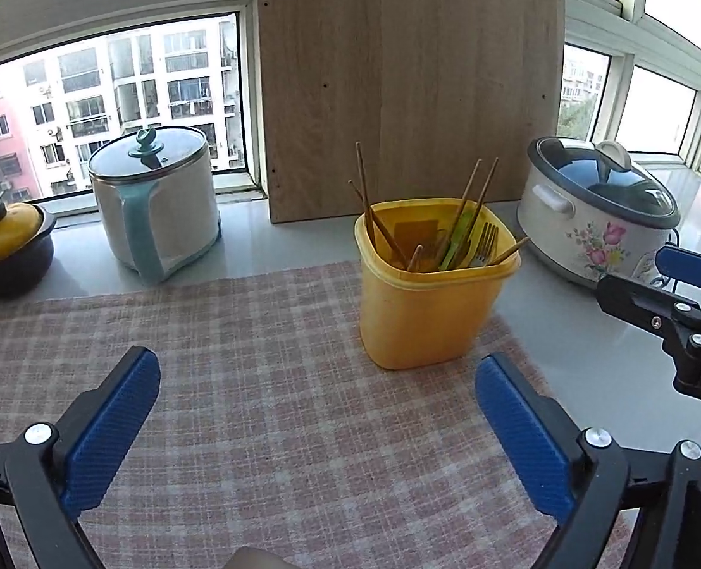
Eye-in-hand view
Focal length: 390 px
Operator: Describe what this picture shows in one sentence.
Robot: A gripper with blue pads is open over a plaid cloth on a white surface by some windows, with a yellow container of chopsticks and a fork, a lidded pot with a green handle, a floral cooker with a glass lid, and part of a dark pot with a yellow lid.
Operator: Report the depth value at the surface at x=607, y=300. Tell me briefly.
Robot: The surface at x=607, y=300 has a depth from the camera of 146 mm.
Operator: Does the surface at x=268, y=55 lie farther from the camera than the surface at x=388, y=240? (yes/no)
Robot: Yes
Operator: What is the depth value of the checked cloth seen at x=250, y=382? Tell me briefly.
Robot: The checked cloth seen at x=250, y=382 lies at roughly 377 mm from the camera.
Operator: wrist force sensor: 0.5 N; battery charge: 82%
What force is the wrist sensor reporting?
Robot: The wrist sensor is reporting a force of 0.5 N.
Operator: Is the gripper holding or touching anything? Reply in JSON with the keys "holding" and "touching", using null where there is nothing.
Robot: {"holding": null, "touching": null}
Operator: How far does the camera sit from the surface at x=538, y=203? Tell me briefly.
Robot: In camera coordinates, the surface at x=538, y=203 has a depth of 506 mm.
